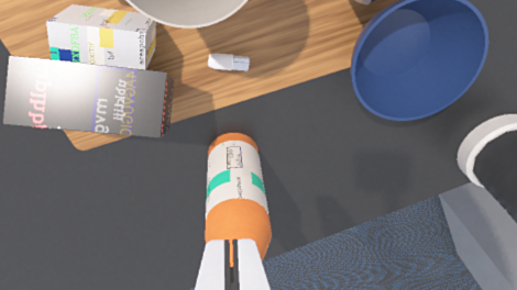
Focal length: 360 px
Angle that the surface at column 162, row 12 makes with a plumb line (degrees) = 2
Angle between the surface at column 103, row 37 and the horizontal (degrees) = 0
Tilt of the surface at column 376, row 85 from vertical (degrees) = 29
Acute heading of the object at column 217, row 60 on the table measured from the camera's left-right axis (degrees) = 8
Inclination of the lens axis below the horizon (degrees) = 55
